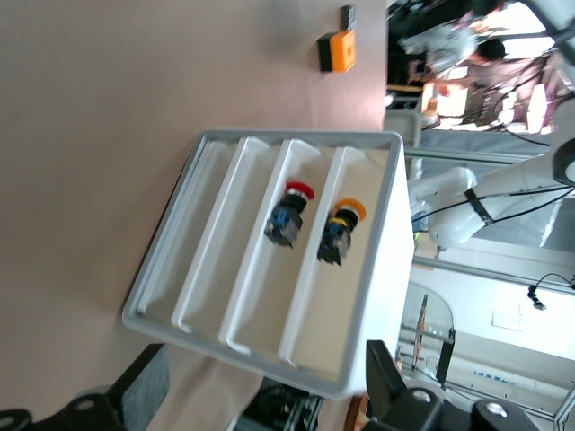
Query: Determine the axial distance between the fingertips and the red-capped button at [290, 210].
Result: 26.3 cm in the pointing direction.
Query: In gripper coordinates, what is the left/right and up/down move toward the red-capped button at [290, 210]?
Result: It's 1.0 cm to the right and 5.0 cm up.
